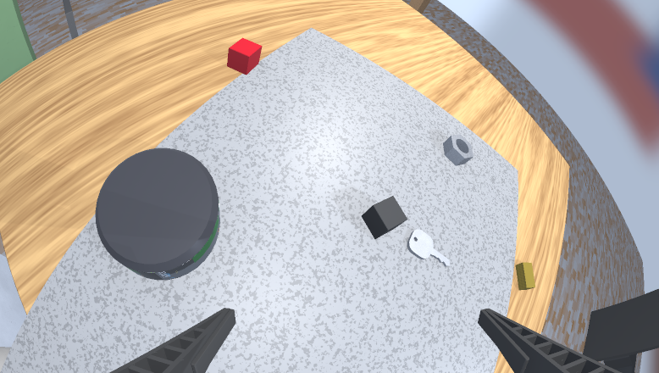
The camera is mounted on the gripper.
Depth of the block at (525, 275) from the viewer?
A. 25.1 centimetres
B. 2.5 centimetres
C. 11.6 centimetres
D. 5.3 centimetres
A.

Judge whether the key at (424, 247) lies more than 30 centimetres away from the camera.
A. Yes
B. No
B.

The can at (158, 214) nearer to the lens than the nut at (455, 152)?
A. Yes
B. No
A.

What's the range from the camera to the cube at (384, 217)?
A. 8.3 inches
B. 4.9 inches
A.

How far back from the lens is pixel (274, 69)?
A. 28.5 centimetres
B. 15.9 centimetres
A.

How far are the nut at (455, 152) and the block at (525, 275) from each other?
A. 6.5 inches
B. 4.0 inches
A.

